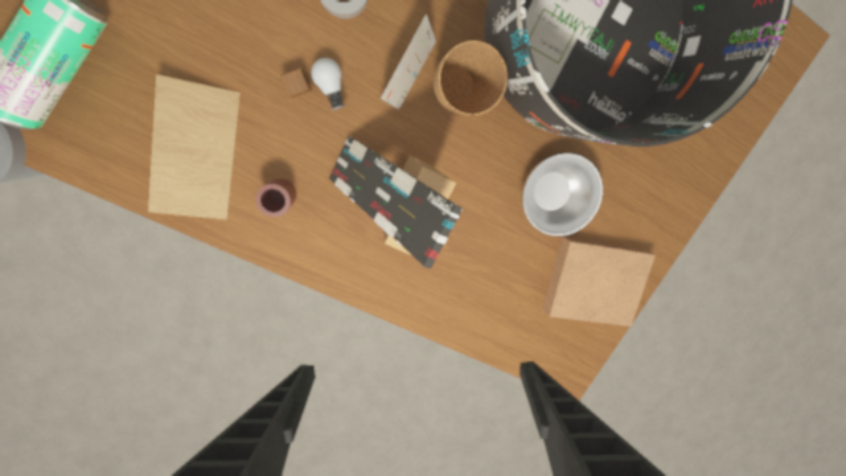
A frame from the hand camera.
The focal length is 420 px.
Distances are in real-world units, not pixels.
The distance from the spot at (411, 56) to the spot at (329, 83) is 89mm.
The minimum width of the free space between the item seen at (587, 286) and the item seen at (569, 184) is 14mm.
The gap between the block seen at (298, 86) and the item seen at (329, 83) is 7mm.
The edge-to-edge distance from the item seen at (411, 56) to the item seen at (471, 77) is 21mm.
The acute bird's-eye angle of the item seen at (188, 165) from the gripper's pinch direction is 77°.
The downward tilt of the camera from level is 73°.
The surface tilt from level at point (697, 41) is 87°.
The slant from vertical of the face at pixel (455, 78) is 90°.
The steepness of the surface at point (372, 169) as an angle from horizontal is 62°.
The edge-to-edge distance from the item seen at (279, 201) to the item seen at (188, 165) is 38mm.
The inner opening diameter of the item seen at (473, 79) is 62mm.
